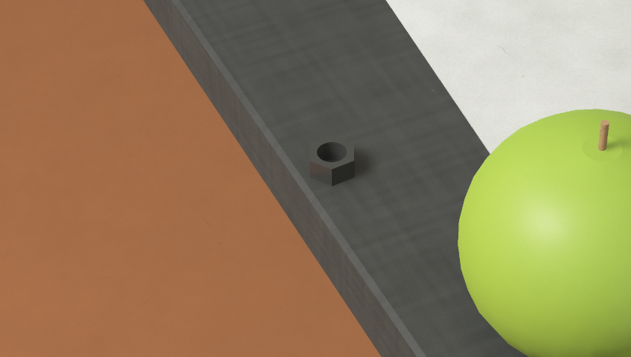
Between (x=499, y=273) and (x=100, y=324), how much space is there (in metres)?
1.271

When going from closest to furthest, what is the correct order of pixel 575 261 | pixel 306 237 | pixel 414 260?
pixel 575 261 → pixel 414 260 → pixel 306 237

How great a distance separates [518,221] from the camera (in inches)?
21.45

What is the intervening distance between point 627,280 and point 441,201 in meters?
0.123

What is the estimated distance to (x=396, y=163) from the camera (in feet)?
2.175

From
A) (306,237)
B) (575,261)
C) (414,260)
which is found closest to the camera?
(575,261)

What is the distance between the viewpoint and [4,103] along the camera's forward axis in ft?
6.694

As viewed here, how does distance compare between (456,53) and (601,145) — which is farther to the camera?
(456,53)

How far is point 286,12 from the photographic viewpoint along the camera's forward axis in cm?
73.1

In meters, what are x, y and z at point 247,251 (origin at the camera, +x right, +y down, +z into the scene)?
(-0.069, 0.074, 1.859)

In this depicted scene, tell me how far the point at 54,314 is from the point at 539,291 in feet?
4.269

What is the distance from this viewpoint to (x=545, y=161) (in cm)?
54.9

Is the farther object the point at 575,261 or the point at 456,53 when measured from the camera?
the point at 456,53

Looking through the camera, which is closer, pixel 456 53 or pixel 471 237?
pixel 471 237

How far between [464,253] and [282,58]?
0.169 metres

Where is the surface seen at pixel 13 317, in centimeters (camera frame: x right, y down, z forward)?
(-29.7, 13.6, 179.8)

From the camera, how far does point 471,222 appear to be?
0.561 metres

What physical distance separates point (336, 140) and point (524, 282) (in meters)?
0.136

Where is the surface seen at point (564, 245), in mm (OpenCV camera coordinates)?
(73, 20, 537)

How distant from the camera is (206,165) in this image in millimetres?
1957

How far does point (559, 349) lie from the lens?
21.75 inches

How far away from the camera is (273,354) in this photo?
5.755 feet

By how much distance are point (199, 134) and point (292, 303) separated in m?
0.276
